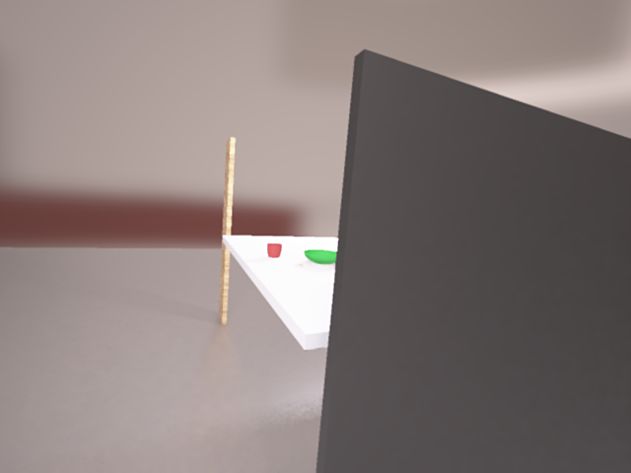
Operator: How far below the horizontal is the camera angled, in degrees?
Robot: 7
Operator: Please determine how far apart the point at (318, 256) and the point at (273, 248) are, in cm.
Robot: 16.2
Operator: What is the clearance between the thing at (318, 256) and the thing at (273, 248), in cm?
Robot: 7.6
